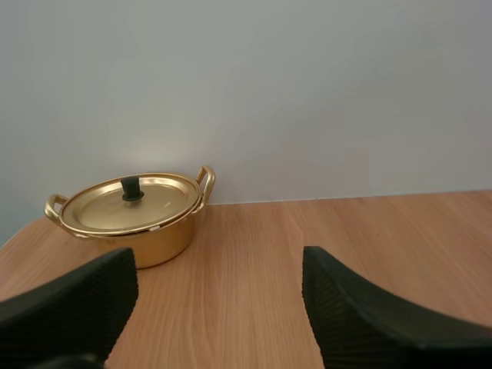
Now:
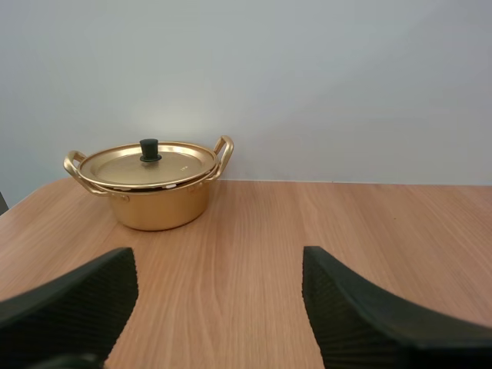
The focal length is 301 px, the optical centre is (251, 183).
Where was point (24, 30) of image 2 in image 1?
out of view
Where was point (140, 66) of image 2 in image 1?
[115, 102]
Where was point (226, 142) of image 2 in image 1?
[207, 172]
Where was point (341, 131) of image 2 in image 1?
[321, 150]
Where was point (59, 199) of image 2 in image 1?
[44, 240]
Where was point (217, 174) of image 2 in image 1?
[201, 206]
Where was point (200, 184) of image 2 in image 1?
[184, 219]
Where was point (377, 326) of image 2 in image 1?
on the gripper
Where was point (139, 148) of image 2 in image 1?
[120, 184]
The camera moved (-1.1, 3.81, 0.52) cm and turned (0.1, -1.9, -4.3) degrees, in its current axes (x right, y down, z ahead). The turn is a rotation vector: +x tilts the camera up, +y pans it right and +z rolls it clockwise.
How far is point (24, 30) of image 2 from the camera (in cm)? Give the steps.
Same point in image 1: out of view, so can't triangulate
Depth ≈ 40.8 cm
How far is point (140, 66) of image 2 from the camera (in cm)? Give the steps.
Same point in image 1: (115, 102)
Lens distortion: small
With the camera's turn undone = (115, 102) rotated by (-0.1, 1.9, 4.3) degrees = (133, 94)
Disparity in y = 94 − 66 = 28 px
Pixels from centre = 94 − 183 = -89 px
Depth = (focal length × move down − pixels from centre × move ahead) / disparity = (301 × 3.81 − (-89) × 0.52) / 28 = (1146.81 − (-46.28)) / 28 = 1193.09 / 28 = 42.6 cm
